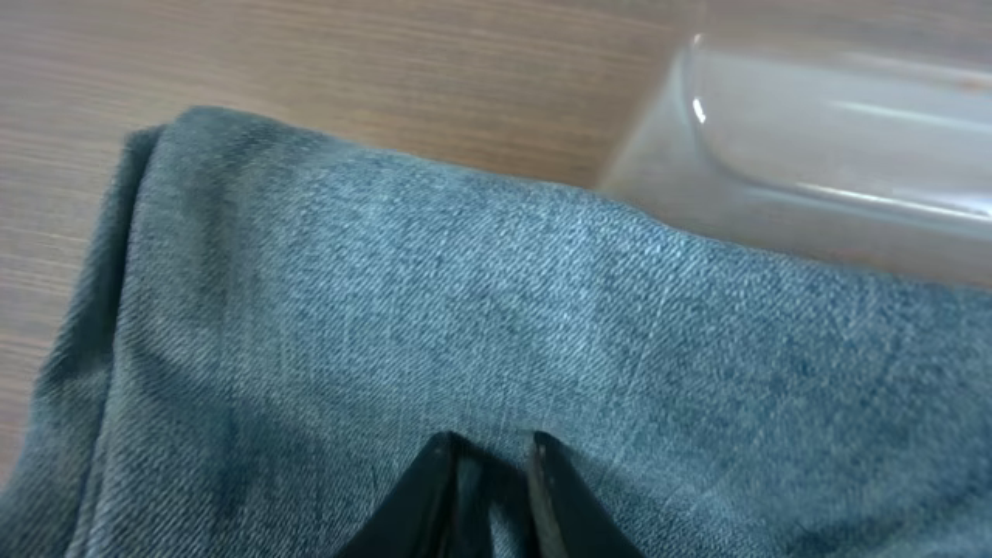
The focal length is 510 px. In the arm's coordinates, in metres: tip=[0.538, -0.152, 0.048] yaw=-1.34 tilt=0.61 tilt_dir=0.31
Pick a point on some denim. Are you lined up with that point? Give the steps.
Denim: pixel (346, 299)
Going straight down, the gripper lands at: (498, 443)
Gap right in the image ~ -0.034 m
Gap up in the image ~ 0.032 m
Image right, in the arm's axes = (cos(yaw), sin(yaw)) = (cos(-1.34), sin(-1.34)) = (0.229, -0.973)
Image up, in the arm's axes = (-sin(yaw), cos(yaw)) = (0.973, 0.229)
Move = gap right * image right + gap up * image up = -0.034 * (0.229, -0.973) + 0.032 * (0.973, 0.229) = (0.023, 0.040) m
Goal = tip + move = (0.538, -0.152) + (0.023, 0.040) = (0.561, -0.112) m
Distance to move = sqrt(0.023**2 + 0.040**2) = 0.046 m
Lined up (within 0.02 m)? 0.046 >= 0.02, so no
